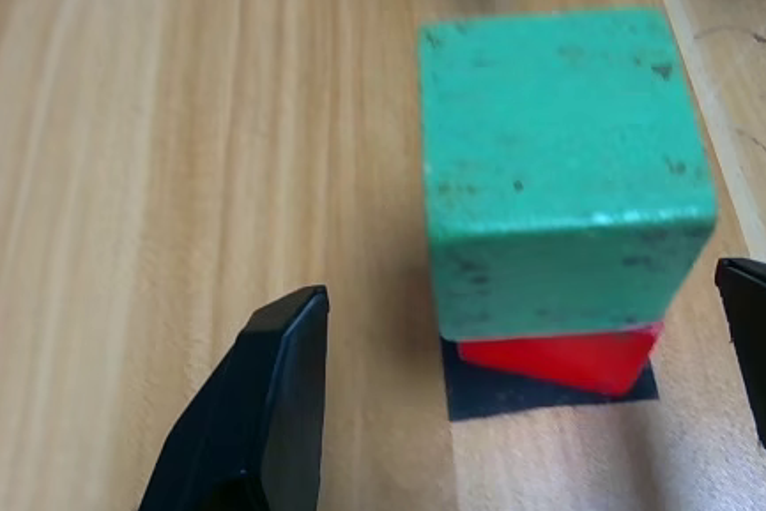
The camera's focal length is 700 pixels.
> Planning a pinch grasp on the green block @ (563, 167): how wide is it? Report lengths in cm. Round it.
About 4cm.
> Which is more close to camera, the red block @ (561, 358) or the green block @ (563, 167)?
The green block, it seems.
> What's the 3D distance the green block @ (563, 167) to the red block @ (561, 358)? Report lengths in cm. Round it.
My estimate is 6cm.
